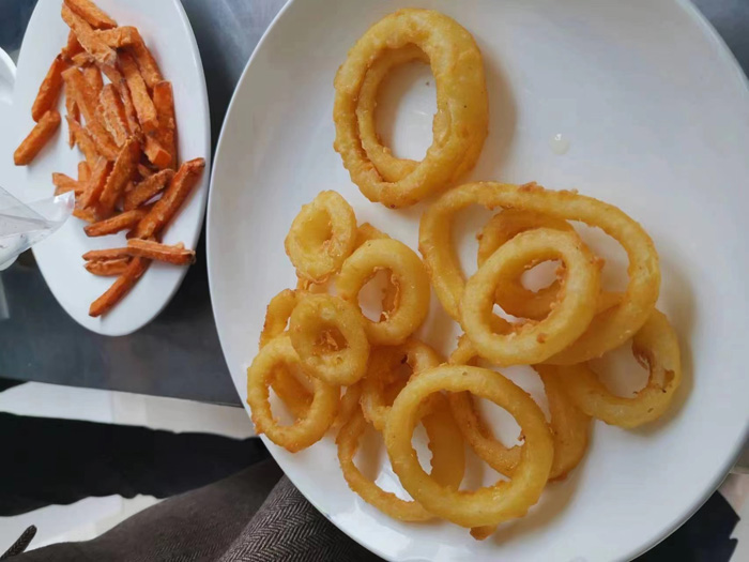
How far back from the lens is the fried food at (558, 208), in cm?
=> Roughly 44.8 cm.
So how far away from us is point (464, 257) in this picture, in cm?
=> 49.6 cm, roughly.
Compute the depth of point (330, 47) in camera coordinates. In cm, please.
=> Point (330, 47) sits about 53.0 cm away.
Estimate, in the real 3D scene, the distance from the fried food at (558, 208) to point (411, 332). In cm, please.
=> Estimated: 10.0 cm.
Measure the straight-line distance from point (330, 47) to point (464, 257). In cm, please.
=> Somewhere around 13.6 cm.
